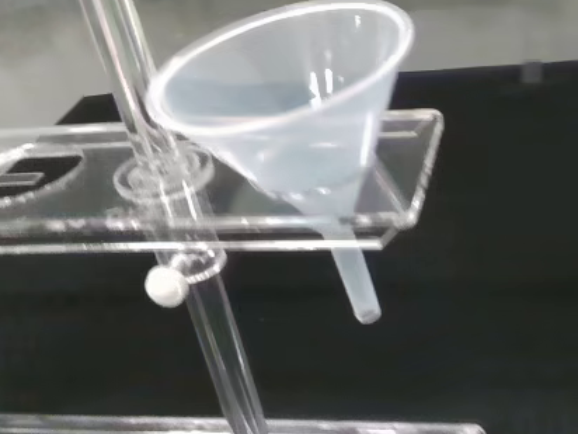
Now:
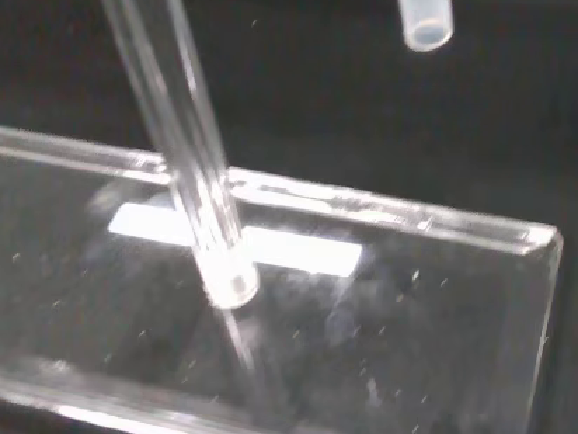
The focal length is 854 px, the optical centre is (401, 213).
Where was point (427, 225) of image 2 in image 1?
out of view
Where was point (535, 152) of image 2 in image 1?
[465, 377]
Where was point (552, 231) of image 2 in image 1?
[477, 427]
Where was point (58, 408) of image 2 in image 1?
out of view
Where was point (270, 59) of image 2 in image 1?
[277, 341]
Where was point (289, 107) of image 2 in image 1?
[294, 372]
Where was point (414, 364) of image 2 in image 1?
out of view
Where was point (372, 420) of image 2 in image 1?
out of view
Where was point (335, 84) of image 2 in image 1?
[324, 351]
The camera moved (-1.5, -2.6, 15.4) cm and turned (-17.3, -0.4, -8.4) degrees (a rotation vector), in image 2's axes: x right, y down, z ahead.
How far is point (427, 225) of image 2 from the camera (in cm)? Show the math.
Match in image 1: out of view, so can't triangulate
Depth ≈ 29.6 cm
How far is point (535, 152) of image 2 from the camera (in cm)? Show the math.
Match in image 1: (465, 377)
Lens distortion: small
Without the rotation = (465, 377) rotated by (17.3, 0.4, 8.4) degrees = (465, 126)
Parallax in x = 465 − 535 = -70 px
Pixels from centre = 465 − 401 = 64 px
Depth = (focal length × move right − pixels from centre × move ahead) ÷ parallax = (854 × (-1.5) − 64 × 15.4) ÷ (-70) = (-1281 − 985.6) ÷ (-70) = -2266.6 ÷ (-70) = 32.4 cm
